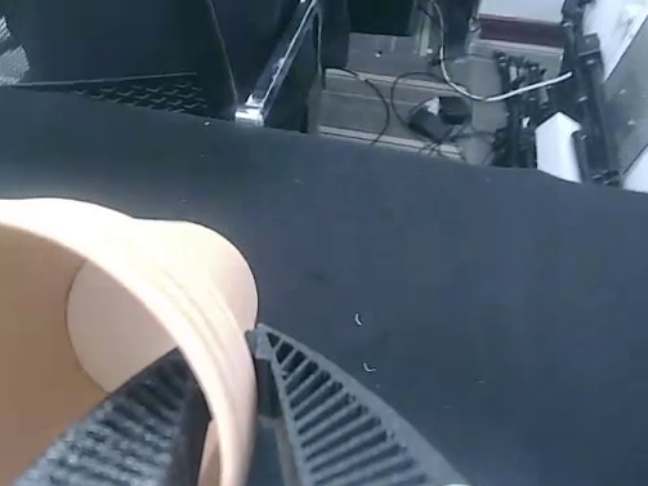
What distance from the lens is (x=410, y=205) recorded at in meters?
0.440

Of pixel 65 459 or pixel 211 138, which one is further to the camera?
pixel 211 138

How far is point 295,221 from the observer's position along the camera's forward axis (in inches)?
16.91

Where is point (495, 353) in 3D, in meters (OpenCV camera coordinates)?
(0.108, 0.070, 0.382)

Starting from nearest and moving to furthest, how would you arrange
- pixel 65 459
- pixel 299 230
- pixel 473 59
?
pixel 65 459 → pixel 299 230 → pixel 473 59

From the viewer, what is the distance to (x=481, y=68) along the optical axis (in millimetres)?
1473

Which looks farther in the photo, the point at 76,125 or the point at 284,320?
the point at 76,125

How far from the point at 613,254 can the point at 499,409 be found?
14.6cm

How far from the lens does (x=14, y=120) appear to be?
470mm

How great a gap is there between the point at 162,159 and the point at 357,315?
19.9cm

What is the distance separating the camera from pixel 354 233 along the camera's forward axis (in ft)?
1.396

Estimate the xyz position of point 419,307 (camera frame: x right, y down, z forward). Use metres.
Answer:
(0.063, 0.043, 0.397)

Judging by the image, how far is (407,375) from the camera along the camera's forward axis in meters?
0.372

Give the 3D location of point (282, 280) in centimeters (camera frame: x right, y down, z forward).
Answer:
(-2.9, 2.6, 40.3)

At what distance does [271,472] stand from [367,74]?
1.272 metres

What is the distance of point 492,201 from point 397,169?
0.243 feet

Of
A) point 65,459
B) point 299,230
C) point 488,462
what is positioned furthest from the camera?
point 299,230

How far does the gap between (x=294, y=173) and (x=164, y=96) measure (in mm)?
165

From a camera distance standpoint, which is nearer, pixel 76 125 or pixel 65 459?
pixel 65 459

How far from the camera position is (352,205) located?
0.438 meters

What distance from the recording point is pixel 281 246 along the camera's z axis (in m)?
0.417

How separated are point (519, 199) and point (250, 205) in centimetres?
20.0

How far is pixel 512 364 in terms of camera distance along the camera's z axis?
37.9 cm
